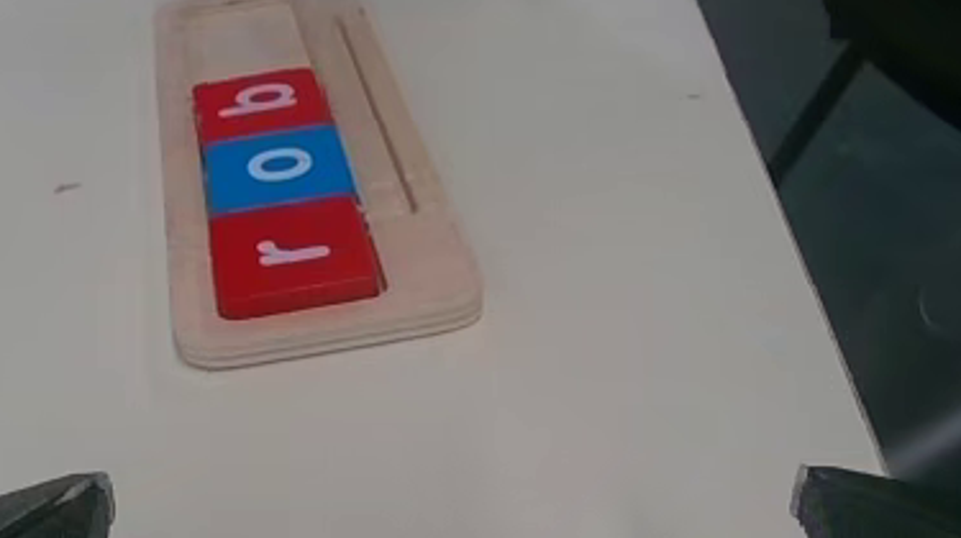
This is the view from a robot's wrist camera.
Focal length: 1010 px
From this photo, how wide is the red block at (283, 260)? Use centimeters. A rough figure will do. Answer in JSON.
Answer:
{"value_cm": 3}
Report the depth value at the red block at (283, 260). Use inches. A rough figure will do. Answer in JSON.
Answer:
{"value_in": 8}
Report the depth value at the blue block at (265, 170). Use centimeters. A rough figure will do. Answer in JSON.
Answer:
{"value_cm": 23}
